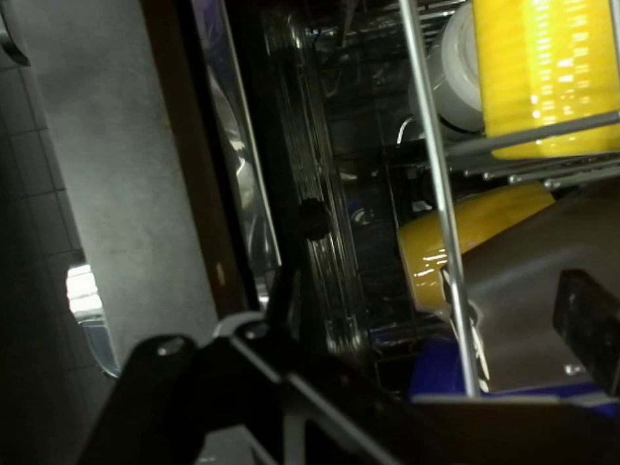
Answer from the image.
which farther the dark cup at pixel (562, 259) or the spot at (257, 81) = the spot at (257, 81)
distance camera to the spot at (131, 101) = 16 centimeters
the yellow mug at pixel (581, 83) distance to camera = 17 centimeters
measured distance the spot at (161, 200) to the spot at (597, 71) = 16 centimeters
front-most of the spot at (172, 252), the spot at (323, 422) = the spot at (323, 422)
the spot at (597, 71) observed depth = 17 centimeters
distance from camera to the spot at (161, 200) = 16 centimeters
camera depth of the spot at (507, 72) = 19 centimeters
